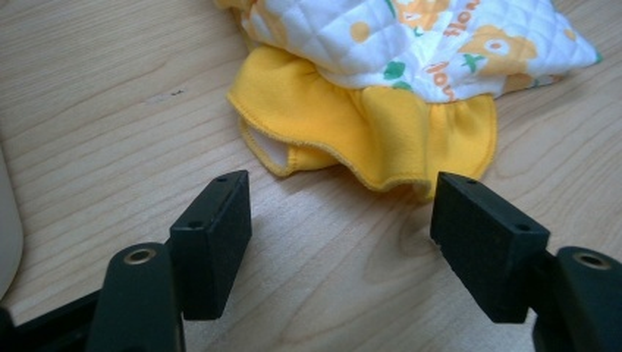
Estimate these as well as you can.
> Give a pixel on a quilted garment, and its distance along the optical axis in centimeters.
(x=411, y=44), 12.9 cm
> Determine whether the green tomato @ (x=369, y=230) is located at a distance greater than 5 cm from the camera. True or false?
not in frame
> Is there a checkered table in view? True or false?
false
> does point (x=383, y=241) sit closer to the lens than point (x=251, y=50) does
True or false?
true
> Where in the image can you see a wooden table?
(x=110, y=94)
